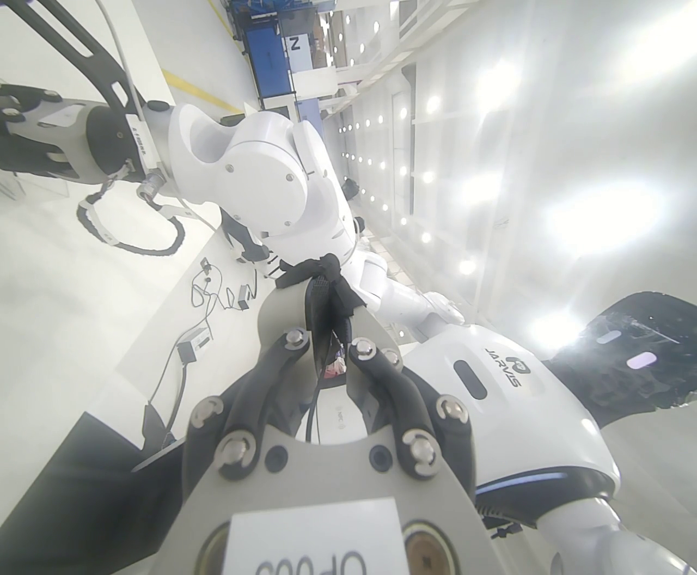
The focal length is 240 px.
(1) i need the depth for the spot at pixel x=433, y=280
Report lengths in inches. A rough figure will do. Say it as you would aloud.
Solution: Two hundred twenty-seven inches.
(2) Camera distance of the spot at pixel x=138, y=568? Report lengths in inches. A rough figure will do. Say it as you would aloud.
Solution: Sixteen inches.
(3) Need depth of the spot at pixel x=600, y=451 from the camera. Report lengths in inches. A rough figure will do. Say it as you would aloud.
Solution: Thirteen inches.
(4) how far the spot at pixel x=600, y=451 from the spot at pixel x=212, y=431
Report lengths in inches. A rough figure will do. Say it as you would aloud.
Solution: Twenty inches.
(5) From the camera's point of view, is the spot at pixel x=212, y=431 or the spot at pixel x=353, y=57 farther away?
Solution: The spot at pixel x=353, y=57.
